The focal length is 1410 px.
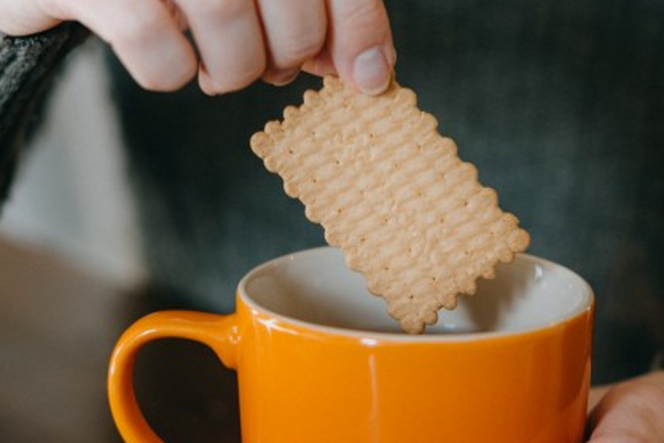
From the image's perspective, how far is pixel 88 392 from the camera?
75cm

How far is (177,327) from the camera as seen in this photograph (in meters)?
0.52

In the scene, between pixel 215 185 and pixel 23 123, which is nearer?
pixel 23 123

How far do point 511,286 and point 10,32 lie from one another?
24 centimetres

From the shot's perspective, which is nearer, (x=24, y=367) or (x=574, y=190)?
(x=24, y=367)

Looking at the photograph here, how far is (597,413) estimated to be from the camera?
0.55m

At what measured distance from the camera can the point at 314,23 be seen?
0.52m

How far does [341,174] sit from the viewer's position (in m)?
0.52

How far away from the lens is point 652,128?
0.94 meters

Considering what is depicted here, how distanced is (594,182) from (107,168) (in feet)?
3.36

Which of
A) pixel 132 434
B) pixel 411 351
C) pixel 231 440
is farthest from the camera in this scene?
pixel 231 440

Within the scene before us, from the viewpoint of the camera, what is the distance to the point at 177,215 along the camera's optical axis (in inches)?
39.1

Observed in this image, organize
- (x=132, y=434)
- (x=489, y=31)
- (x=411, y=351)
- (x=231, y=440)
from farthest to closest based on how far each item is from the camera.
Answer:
1. (x=489, y=31)
2. (x=231, y=440)
3. (x=132, y=434)
4. (x=411, y=351)

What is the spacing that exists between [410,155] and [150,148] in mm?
492

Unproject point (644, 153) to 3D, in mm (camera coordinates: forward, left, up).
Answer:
(940, -209, 45)

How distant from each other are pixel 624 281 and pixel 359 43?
471mm

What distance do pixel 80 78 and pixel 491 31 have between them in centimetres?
97

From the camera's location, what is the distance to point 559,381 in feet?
1.58

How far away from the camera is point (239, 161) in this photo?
94 cm

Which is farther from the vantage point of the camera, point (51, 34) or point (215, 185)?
point (215, 185)

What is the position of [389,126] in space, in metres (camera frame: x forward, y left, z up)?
(0.52, -0.02, 0.04)

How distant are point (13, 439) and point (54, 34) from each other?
21 cm

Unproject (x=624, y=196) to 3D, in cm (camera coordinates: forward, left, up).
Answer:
(94, -20, 2)
